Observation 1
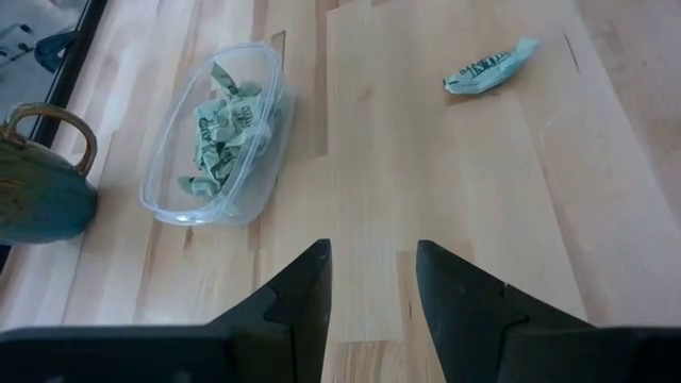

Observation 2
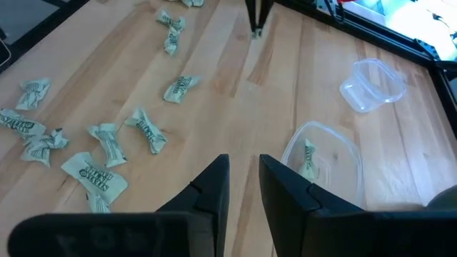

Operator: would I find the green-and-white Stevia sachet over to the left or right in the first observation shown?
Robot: right
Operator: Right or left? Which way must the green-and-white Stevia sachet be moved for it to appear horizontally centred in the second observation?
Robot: right
